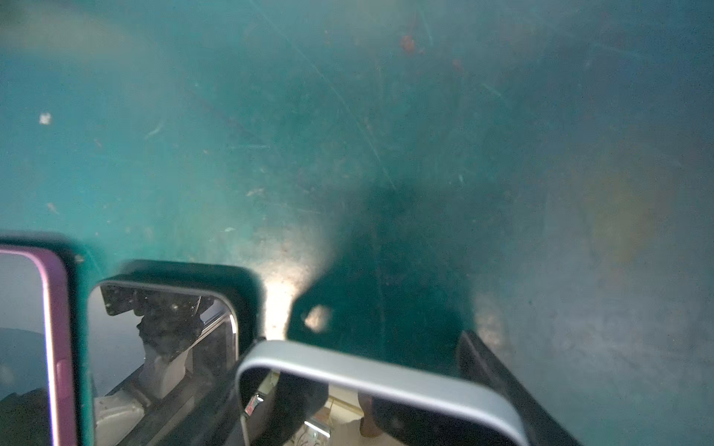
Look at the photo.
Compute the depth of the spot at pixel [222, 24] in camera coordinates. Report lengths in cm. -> 10
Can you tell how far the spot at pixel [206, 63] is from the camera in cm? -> 11
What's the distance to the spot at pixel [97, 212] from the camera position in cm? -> 12
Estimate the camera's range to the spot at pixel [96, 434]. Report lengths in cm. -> 11
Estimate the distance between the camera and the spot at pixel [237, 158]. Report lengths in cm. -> 11
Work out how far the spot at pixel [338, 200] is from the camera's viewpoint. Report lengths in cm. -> 10
